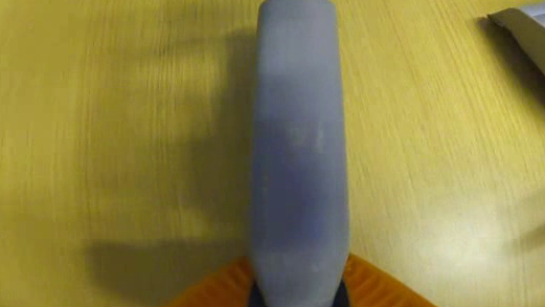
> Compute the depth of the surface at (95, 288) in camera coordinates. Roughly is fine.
0.18 m or so.
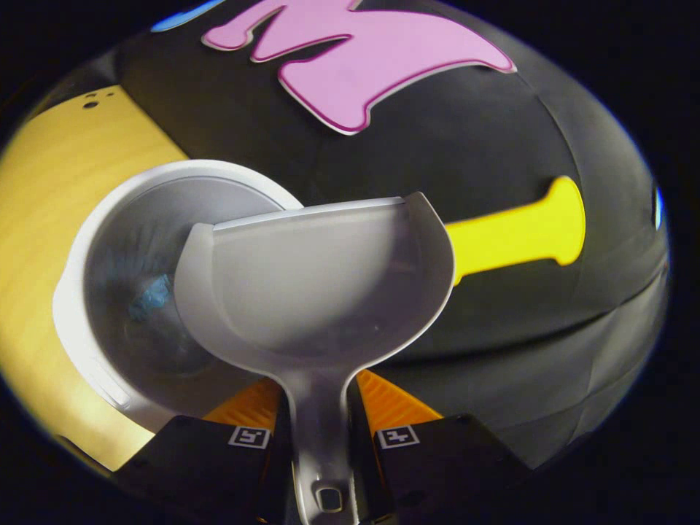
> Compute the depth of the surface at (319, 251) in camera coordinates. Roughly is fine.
0.17 m or so.
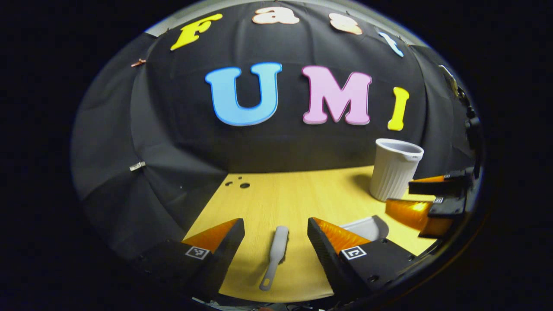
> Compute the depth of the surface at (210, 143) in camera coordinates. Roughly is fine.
0.56 m or so.
